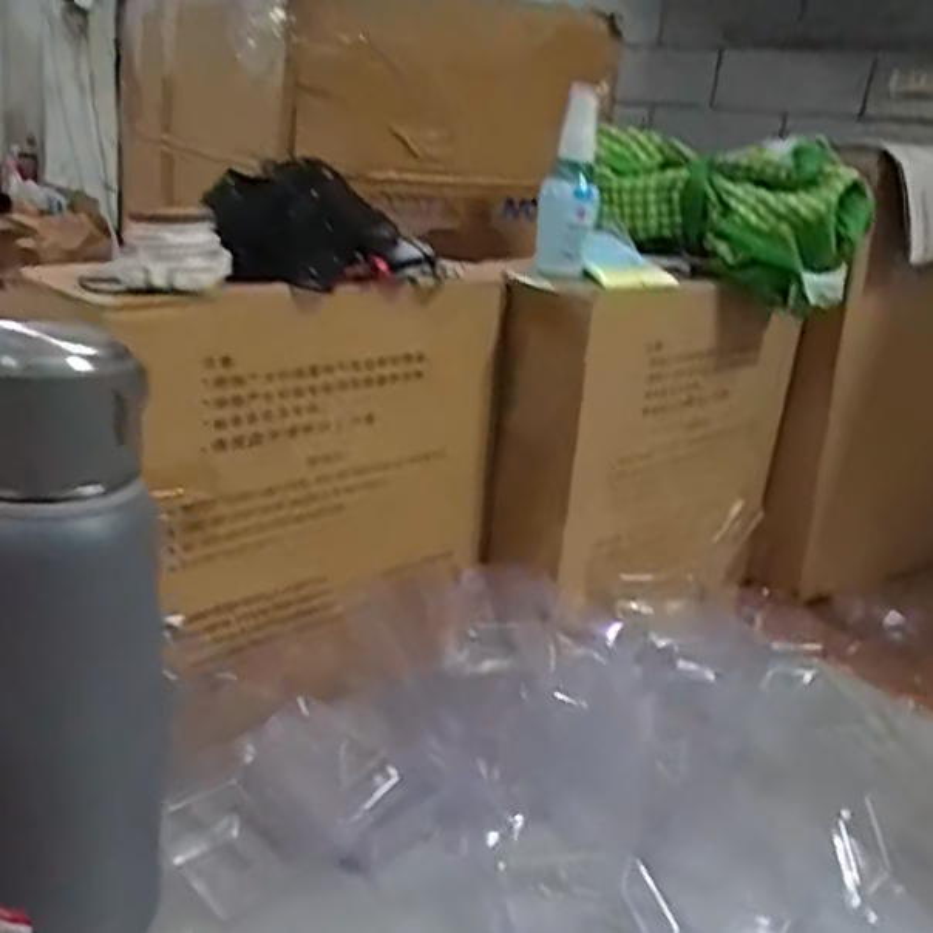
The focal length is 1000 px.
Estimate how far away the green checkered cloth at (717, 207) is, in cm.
72.9
